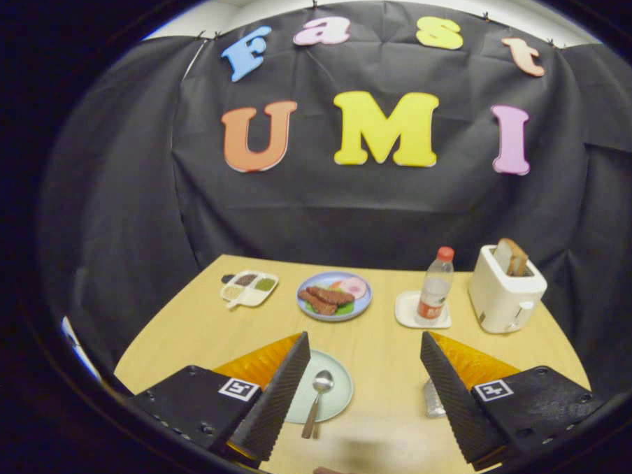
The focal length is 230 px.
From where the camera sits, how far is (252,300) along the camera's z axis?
0.608 m

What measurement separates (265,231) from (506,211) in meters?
0.949

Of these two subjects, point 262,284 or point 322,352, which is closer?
point 322,352

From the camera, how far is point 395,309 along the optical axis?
1.700ft

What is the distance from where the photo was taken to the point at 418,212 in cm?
71.4

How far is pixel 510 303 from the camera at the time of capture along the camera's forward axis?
307 millimetres

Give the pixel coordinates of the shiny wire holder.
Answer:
(433, 400)

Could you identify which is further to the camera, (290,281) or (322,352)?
(290,281)

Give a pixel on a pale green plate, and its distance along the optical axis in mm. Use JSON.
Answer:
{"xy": [335, 393], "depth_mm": 318}

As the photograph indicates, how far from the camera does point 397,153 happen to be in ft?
2.145

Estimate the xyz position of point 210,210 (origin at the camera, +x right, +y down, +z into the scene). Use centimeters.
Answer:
(-49.2, -13.3, 95.1)

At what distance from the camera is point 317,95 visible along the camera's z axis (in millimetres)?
640

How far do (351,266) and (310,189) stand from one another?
37.5 centimetres

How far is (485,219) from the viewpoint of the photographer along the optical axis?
2.112 feet

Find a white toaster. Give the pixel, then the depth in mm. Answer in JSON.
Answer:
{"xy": [507, 291], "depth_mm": 307}

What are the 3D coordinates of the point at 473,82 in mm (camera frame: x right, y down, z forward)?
(487, -634, 442)

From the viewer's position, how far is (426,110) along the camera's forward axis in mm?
560

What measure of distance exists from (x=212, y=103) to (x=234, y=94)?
12.5 centimetres

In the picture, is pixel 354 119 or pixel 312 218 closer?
pixel 354 119

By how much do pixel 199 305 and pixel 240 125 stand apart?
29.12 inches

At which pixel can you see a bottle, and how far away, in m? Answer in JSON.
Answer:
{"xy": [435, 288], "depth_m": 0.395}
